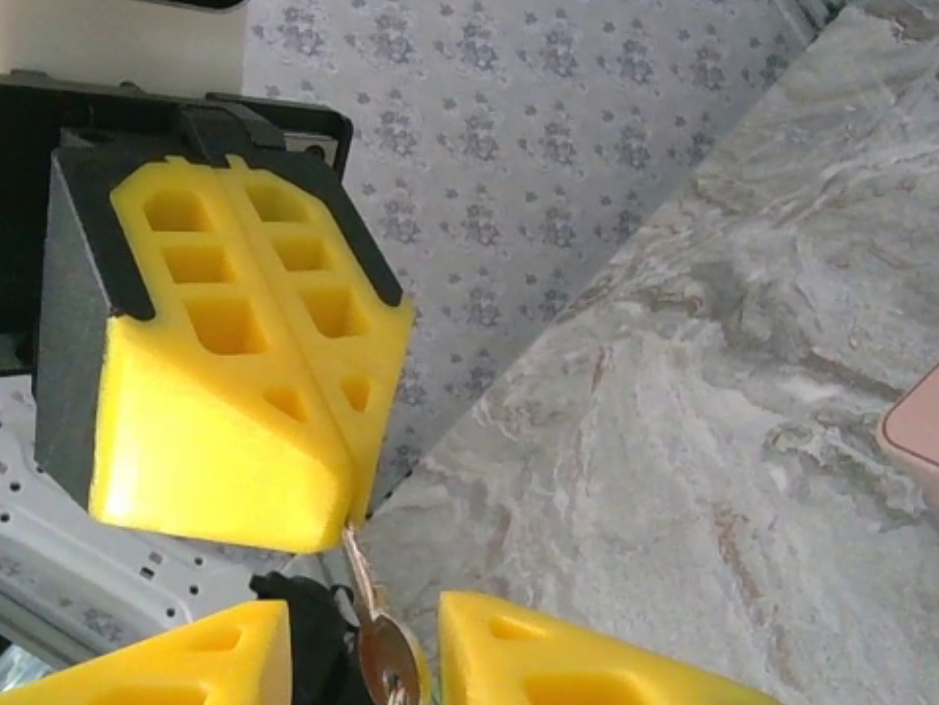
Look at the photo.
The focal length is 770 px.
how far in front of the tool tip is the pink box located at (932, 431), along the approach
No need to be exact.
186 mm
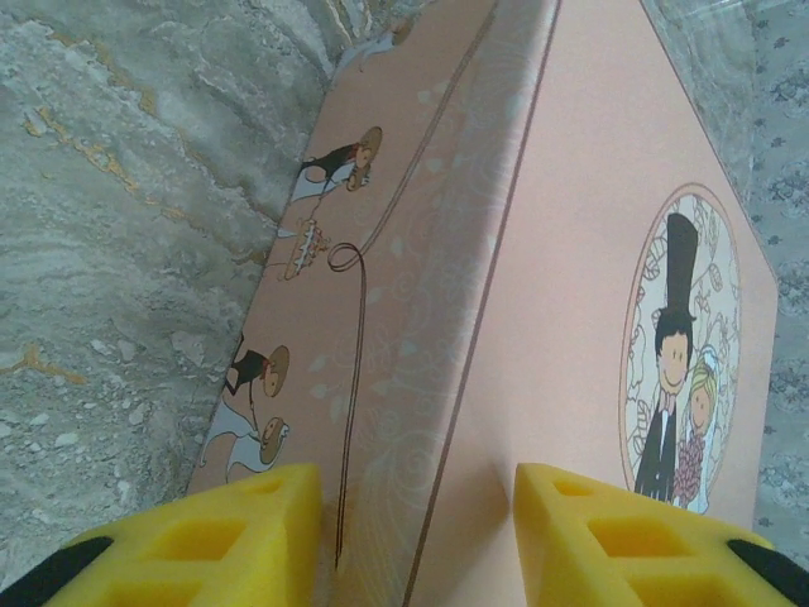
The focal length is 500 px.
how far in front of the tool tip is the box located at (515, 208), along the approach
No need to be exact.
24 mm
